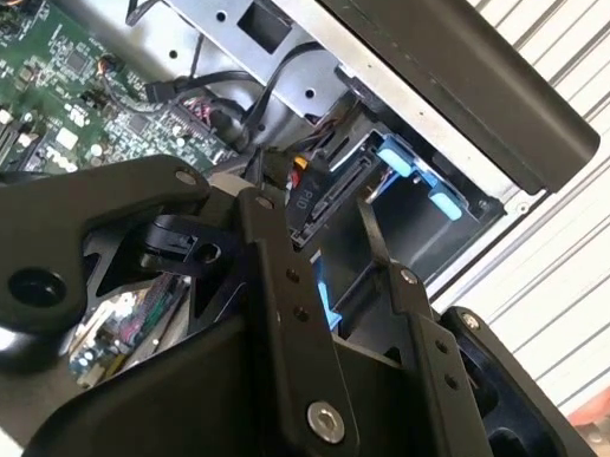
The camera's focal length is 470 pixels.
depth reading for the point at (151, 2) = 19.8 cm
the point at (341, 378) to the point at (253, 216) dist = 4.6 cm
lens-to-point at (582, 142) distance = 18.7 cm
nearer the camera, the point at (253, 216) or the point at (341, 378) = the point at (341, 378)
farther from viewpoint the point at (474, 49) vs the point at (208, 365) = the point at (474, 49)
